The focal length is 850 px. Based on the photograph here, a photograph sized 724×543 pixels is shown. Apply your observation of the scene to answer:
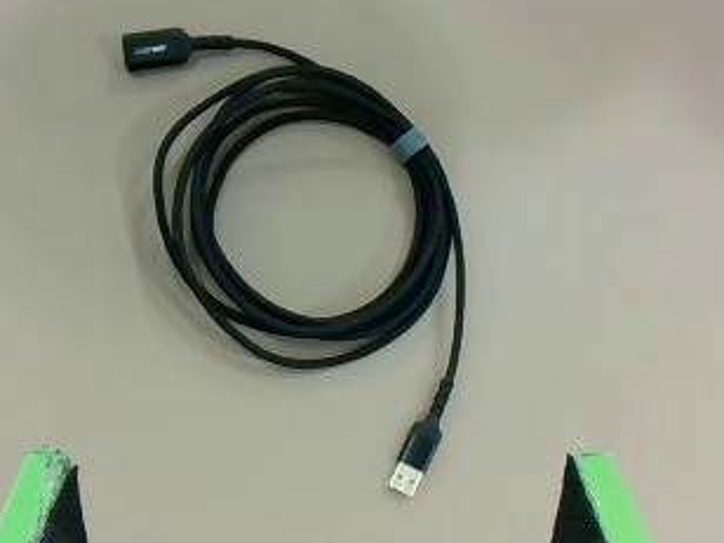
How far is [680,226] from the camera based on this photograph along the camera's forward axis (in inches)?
18.88

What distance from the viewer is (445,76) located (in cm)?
45.3

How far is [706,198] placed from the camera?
0.492 m

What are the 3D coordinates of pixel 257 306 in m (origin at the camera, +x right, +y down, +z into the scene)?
(-0.046, 0.016, 0.377)

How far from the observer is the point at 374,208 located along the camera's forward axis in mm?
420

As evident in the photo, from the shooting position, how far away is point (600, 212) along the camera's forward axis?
1.519 ft

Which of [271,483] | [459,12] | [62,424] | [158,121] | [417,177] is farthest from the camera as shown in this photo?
[459,12]

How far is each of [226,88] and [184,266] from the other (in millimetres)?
90

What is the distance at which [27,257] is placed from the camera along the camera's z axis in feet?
1.186

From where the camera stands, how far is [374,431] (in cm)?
39.2

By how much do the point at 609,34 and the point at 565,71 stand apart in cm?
5.0

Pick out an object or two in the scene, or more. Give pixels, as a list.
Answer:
- coiled USB cable (306, 215)

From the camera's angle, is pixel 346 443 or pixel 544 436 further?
pixel 544 436

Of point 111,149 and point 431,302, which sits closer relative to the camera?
point 111,149

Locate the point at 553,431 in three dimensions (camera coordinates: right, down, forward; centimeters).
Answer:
(9.7, 8.0, 42.1)

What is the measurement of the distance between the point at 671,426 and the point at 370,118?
0.232 m

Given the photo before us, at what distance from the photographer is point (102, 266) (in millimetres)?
372

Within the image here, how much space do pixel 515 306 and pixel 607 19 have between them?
202 mm
